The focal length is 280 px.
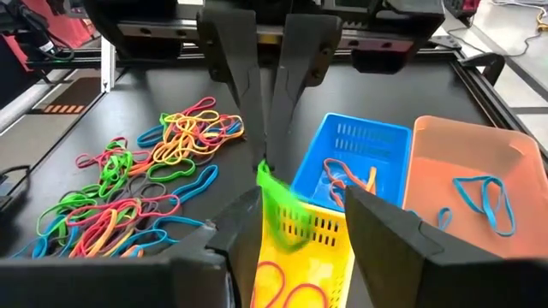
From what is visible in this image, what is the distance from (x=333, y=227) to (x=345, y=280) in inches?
2.45

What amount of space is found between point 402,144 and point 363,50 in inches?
8.30

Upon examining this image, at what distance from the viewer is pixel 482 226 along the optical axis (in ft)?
1.03

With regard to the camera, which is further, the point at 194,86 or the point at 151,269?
the point at 194,86

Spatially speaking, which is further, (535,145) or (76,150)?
(76,150)

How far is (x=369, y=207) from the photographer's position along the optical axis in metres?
0.08

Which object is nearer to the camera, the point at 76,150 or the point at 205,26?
the point at 205,26

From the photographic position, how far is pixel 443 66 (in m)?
0.57

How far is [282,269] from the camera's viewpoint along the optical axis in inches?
11.65

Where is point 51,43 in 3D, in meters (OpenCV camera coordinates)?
(-0.568, -0.282, 0.702)

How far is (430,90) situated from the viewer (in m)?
0.52

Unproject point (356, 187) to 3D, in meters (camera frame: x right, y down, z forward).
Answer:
(0.029, 0.012, 0.100)

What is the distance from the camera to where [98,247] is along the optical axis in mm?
319

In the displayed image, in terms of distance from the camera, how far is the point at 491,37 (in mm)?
2432

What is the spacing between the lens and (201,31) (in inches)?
5.52

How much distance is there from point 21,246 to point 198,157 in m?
0.24

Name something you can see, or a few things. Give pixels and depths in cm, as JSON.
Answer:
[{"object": "yellow basket", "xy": [295, 257], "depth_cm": 30.3}, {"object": "tan-orange basket", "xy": [467, 183], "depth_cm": 35.5}, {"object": "blue basket", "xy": [347, 167], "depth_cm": 38.2}]

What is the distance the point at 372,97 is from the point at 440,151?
178 mm
